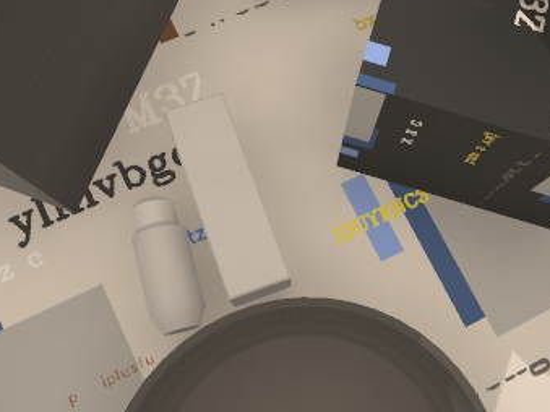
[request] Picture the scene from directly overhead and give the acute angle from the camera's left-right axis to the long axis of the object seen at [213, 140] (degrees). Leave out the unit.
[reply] 71
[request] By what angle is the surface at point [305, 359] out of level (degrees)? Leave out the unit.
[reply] 0
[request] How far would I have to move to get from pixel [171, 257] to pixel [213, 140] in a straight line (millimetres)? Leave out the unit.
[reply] 48
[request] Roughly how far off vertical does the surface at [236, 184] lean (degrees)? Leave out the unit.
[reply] 90
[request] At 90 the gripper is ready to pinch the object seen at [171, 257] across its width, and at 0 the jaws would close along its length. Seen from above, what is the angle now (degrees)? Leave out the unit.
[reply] 74
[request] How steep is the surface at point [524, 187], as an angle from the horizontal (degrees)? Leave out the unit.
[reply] 90
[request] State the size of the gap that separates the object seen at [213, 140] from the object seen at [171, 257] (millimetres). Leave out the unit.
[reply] 8
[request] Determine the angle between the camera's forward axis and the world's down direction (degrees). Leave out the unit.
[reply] 16
